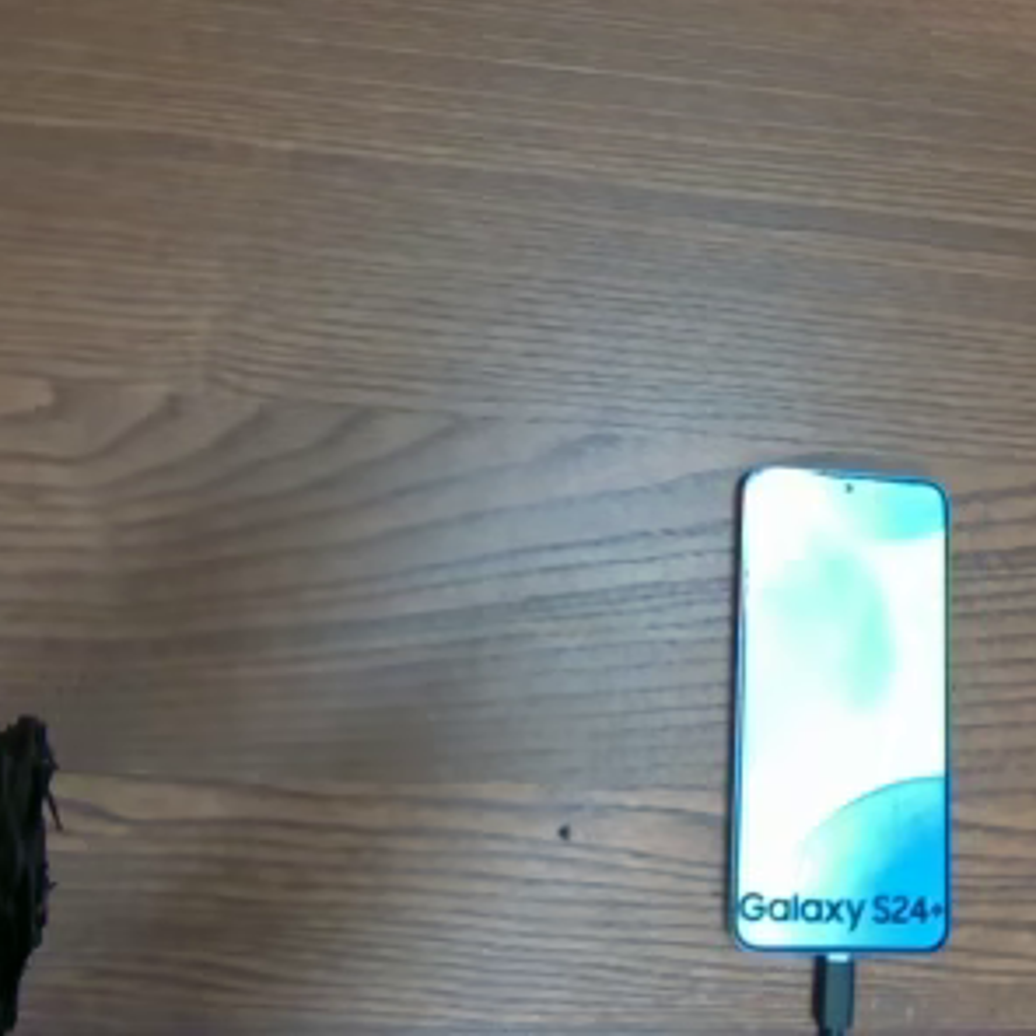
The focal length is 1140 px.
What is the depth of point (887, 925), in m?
0.37
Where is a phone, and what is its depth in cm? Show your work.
Pixel: (841, 876)
Edges: (840, 474), (840, 950)
Apparent size = 950 - 474 = 476 px
Real size ≈ 15.6 cm
Depth = focal length · real size / apparent size = 1140 · 15.6 / 476 = 37.4 cm
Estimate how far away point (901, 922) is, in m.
0.37
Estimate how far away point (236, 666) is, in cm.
36.0
